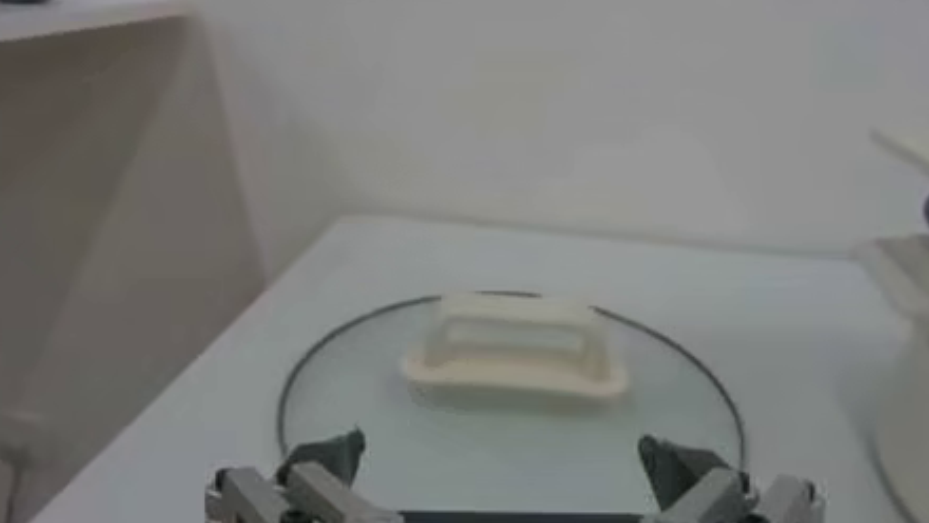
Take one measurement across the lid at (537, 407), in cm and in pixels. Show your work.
True size ≈ 28.2 cm
Edge pixels: (284, 403), (733, 411)
Size in the image = √((733 − 284)² + (411 − 403)²) = 449 px
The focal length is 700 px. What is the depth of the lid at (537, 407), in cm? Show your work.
Depth = focal length × true size ÷ size in the image = 700 × 28.2 ÷ 449 = 44.0 cm
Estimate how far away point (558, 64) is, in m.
0.648
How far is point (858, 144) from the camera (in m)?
0.628
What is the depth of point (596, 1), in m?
0.621
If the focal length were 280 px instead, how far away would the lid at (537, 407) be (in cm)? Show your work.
Depth = focal length × true size ÷ size in the image = 280 × 28.2 ÷ 449 = 17.6 cm
